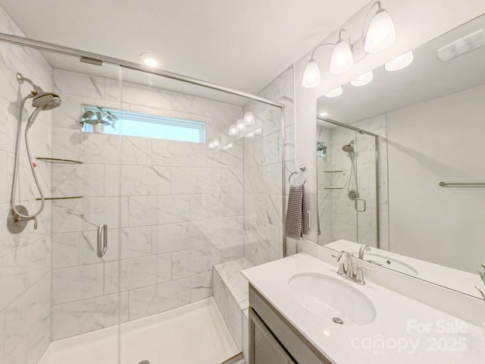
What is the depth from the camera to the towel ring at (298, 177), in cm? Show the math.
Edge pixels: (288, 178), (306, 178)
Real span across the view ≈ 14.9 cm
Span in the image = 306 - 288 = 18 px
Focal length ≈ 170 px
Depth = focal length × real span / span in the image = 170 × 14.9 / 18 = 140.7 cm
